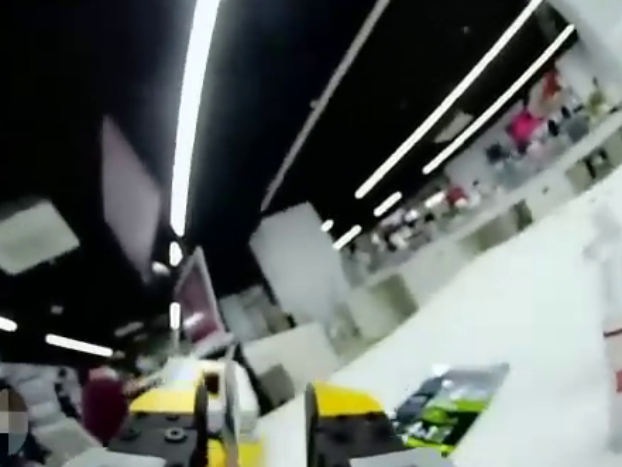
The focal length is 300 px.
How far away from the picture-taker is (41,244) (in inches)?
76.42

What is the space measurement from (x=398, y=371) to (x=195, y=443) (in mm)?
452

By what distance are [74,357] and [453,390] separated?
19.071ft

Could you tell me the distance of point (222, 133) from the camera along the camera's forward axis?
297.5 cm

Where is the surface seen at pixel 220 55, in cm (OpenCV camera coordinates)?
(-68.4, -151.0, 211.4)

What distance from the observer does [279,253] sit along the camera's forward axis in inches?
185.71

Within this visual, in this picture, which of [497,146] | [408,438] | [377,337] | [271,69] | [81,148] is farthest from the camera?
[497,146]

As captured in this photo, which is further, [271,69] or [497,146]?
[497,146]

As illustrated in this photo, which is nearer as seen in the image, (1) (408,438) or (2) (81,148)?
(1) (408,438)

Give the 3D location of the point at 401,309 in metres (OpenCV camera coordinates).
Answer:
(1.096, 0.878, 3.382)

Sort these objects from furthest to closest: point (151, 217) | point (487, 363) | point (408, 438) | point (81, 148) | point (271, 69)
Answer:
1. point (271, 69)
2. point (81, 148)
3. point (151, 217)
4. point (487, 363)
5. point (408, 438)

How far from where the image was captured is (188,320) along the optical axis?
88.4 cm

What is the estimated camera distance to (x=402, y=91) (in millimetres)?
3684

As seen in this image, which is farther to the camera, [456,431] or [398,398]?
[398,398]

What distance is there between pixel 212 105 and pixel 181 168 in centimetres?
68.6

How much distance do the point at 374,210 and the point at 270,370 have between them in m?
3.810

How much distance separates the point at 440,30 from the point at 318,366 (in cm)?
377.7

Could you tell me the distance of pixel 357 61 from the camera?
2856mm

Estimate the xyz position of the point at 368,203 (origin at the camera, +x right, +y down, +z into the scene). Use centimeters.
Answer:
(102.5, -52.3, 521.0)

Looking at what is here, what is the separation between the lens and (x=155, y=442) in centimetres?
5.5

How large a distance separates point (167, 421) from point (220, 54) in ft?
8.689

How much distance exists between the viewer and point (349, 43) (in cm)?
250.0

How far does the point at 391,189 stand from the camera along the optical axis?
5139 millimetres
